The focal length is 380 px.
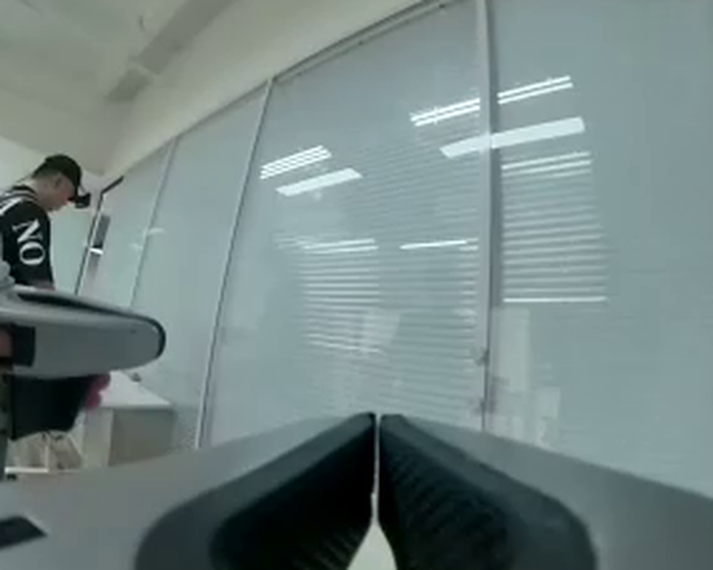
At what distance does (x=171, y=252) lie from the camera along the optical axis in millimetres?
1961

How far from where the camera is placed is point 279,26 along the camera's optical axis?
1798 mm

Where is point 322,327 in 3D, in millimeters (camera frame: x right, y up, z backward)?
(-102, -129, -1144)

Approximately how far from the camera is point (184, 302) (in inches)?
68.37

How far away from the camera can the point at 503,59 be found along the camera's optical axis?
90.9 centimetres

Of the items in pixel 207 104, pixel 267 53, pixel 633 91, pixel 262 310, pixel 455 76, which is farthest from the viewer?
pixel 207 104

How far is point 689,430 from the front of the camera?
53.2cm

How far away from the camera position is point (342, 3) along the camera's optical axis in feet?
4.78

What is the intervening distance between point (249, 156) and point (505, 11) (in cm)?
122.0

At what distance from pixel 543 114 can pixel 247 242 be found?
1163mm

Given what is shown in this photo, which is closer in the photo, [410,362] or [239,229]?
[410,362]

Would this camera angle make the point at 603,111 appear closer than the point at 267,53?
Yes

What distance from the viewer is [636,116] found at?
2.178 feet

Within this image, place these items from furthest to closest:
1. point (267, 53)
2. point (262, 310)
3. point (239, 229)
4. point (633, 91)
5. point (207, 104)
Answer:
point (207, 104) → point (267, 53) → point (239, 229) → point (262, 310) → point (633, 91)

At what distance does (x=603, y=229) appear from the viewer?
0.69m

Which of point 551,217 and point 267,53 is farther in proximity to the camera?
point 267,53

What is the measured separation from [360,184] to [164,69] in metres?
3.33

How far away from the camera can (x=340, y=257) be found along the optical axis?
3.780 ft

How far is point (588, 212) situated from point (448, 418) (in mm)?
554

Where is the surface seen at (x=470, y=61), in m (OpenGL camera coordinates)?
(0.339, 0.660, -0.972)

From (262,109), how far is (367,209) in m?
0.96

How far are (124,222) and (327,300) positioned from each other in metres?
2.42

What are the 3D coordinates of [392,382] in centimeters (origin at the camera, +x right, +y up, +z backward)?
(9.0, -24.8, -95.6)
